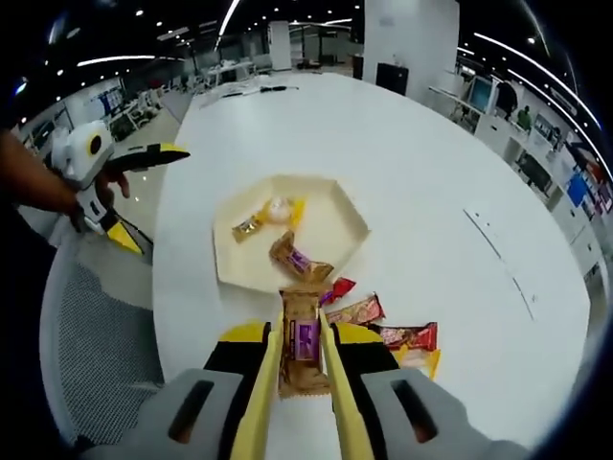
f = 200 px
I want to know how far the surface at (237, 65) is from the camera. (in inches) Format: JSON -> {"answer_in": 140.4}
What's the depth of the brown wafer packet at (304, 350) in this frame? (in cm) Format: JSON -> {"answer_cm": 11.3}
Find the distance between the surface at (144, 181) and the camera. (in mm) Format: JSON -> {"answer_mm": 2163}
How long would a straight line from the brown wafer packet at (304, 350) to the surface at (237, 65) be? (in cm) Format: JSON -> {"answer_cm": 576.8}
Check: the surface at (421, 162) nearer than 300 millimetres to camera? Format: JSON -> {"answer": false}
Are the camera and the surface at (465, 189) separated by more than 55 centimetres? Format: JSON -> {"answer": false}
